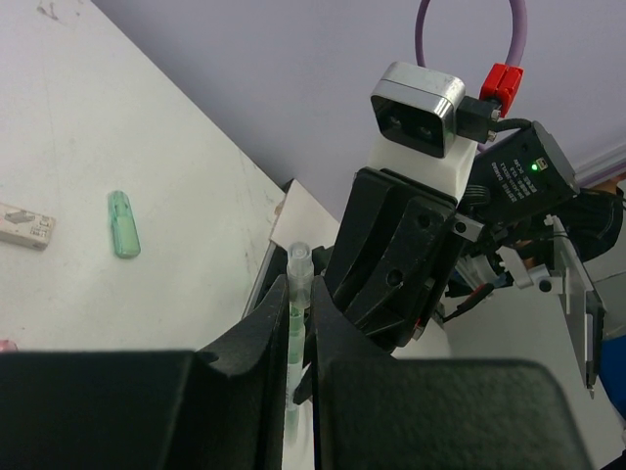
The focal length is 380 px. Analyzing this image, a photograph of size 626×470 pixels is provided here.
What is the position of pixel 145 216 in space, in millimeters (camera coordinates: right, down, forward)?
(-221, -27, 483)

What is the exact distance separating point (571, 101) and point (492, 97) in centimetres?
54.6

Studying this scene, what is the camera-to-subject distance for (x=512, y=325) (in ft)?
8.841

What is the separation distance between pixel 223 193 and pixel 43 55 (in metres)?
0.287

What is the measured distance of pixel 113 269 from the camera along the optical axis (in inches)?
16.52

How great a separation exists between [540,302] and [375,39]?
8.784ft

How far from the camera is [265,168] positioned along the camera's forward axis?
0.782 metres

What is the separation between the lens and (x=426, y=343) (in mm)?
941

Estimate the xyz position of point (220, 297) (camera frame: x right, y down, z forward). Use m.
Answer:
(-0.134, 0.080, 0.517)

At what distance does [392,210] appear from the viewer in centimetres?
21.7

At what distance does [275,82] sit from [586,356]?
0.689 metres

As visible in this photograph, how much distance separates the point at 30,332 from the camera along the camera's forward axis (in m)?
0.335

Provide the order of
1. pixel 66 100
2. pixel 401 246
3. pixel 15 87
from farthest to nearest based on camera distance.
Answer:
1. pixel 66 100
2. pixel 15 87
3. pixel 401 246

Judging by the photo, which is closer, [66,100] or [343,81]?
[66,100]

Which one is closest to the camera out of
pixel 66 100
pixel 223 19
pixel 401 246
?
pixel 401 246

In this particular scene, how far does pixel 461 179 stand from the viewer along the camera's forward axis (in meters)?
0.212

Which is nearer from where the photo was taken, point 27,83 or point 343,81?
point 27,83

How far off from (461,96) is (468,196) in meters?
0.095

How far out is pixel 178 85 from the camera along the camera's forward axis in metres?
0.694

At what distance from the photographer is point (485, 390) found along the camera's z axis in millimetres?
34

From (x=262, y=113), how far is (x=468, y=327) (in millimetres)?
2660

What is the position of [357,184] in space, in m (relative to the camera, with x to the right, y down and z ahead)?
(0.022, -0.031, 0.219)

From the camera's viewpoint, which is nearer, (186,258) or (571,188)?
(571,188)
